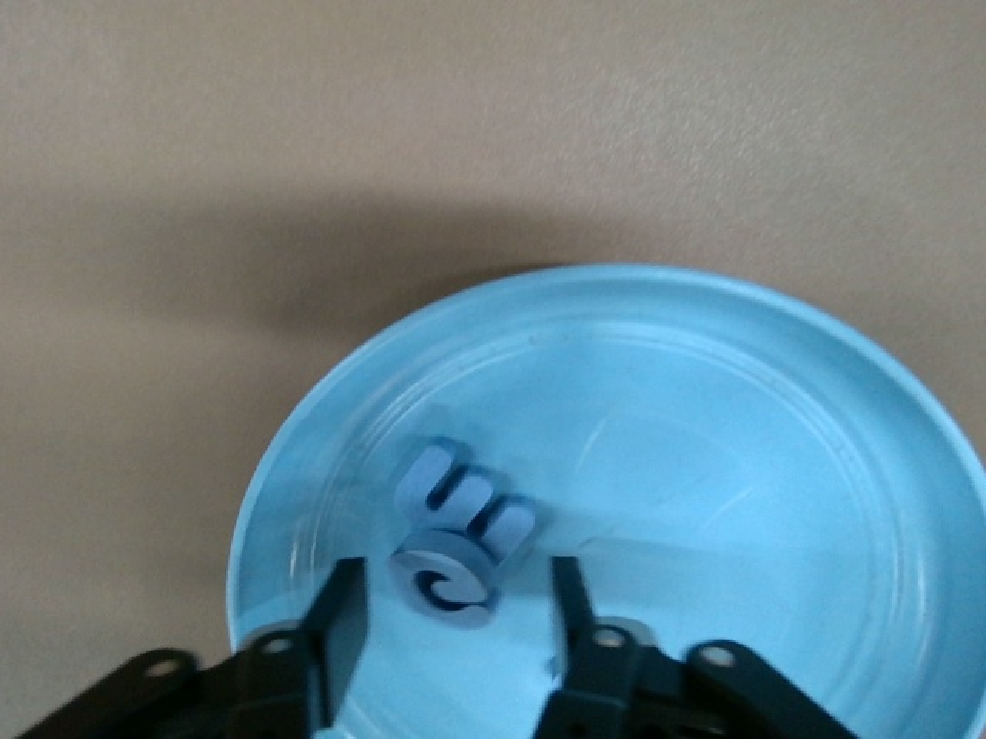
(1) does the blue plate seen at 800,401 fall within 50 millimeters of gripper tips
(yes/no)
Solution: no
